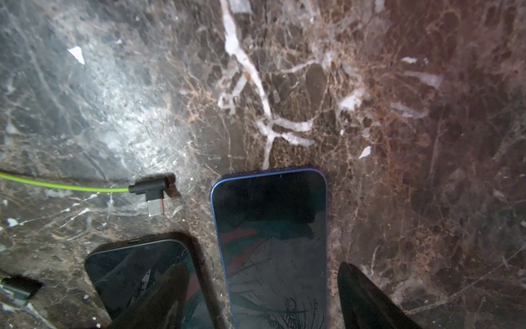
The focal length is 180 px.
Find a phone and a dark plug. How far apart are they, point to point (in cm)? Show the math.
Phone: pixel (269, 207), depth ≈ 11.6 cm
Dark plug: pixel (152, 187), depth ≈ 10.6 cm
Difference across the image ≈ 6.9 cm
Depth difference = 11.6 - 10.6 = 1.0 cm
Total distance = sqrt(difference across the image^2 + depth difference^2) = sqrt(6.9^2 + 1.0^2) = 7.0 cm
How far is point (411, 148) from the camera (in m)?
0.114
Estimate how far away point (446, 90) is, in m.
0.105
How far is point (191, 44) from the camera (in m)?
0.093
